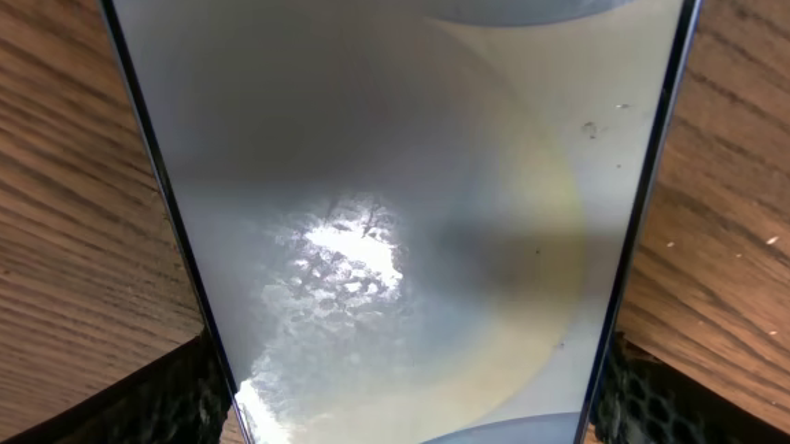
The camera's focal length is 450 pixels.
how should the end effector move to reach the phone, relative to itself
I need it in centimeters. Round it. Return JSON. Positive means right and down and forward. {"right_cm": 0, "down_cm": -5, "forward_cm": 0}
